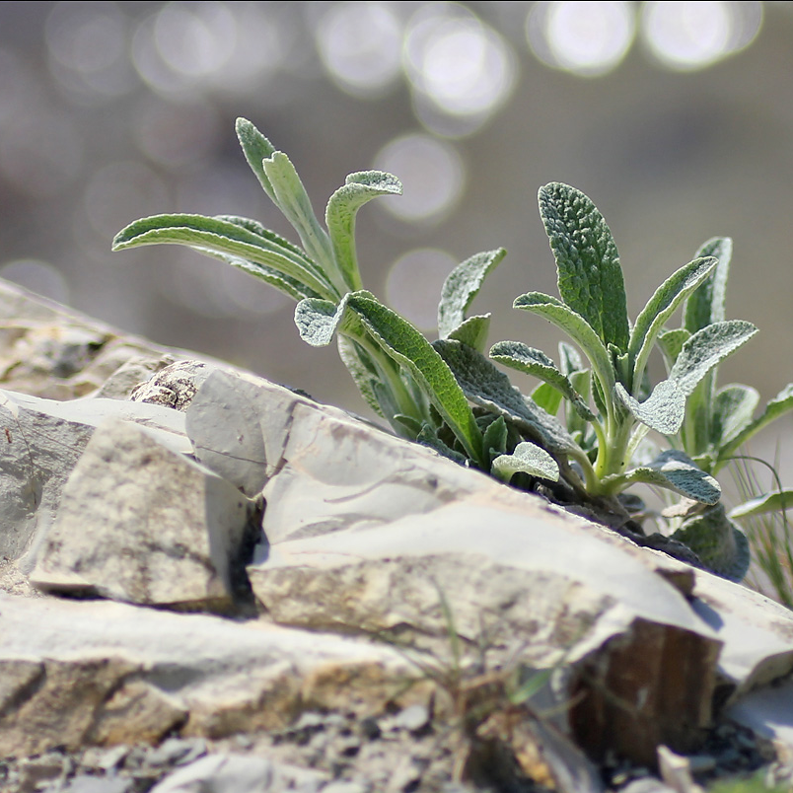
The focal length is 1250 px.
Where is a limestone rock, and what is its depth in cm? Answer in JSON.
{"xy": [461, 567], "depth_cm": 26.5}
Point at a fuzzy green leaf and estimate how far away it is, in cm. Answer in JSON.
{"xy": [224, 245], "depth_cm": 34.4}
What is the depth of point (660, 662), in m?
0.258
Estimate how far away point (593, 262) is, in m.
0.342
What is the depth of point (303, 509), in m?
0.291
